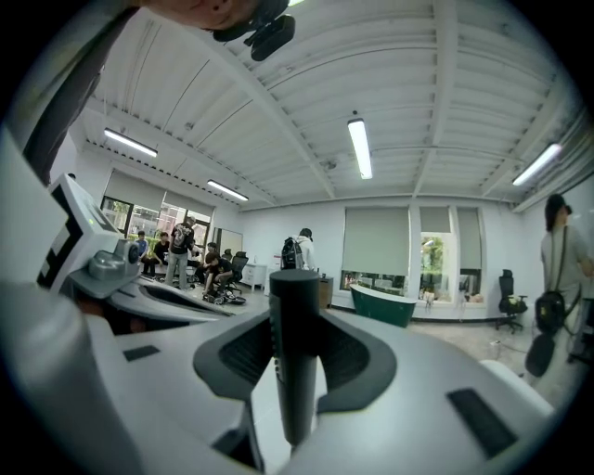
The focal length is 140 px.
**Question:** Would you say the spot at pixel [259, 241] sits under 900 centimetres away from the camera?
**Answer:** Yep.

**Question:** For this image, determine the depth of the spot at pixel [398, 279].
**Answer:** The distance from the camera to the spot at pixel [398, 279] is 268 centimetres.

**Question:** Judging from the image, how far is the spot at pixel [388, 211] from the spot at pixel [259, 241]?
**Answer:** The real-world distance between the spot at pixel [388, 211] and the spot at pixel [259, 241] is approximately 385 centimetres.

